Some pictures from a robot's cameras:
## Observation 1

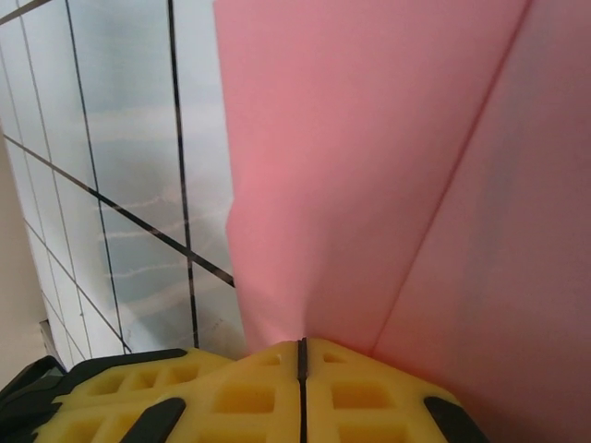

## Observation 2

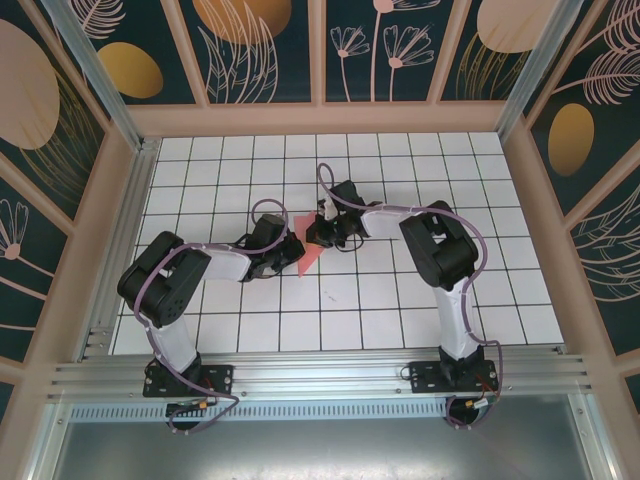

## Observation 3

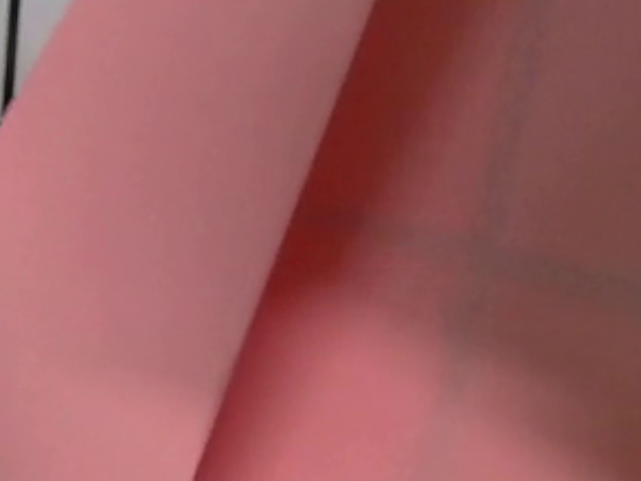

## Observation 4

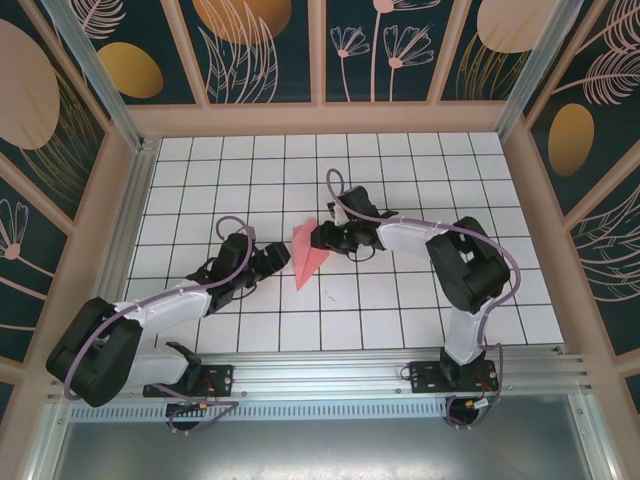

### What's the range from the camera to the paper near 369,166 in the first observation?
The paper near 369,166 in the first observation lies at roughly 72 mm from the camera.

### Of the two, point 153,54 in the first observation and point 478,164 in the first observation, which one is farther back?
Of the two, point 153,54 in the first observation and point 478,164 in the first observation, the farther is point 153,54 in the first observation.

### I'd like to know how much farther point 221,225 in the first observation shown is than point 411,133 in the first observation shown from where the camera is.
How much farther point 221,225 in the first observation shown is than point 411,133 in the first observation shown from the camera: 53 mm.

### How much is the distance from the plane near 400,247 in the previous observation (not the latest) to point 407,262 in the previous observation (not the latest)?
The direct distance between the plane near 400,247 in the previous observation (not the latest) and point 407,262 in the previous observation (not the latest) works out to 2 mm.

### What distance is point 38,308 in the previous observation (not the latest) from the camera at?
Point 38,308 in the previous observation (not the latest) sits 121 mm from the camera.

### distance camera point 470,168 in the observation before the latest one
The estimated depth of point 470,168 in the observation before the latest one from the camera is 117 mm.

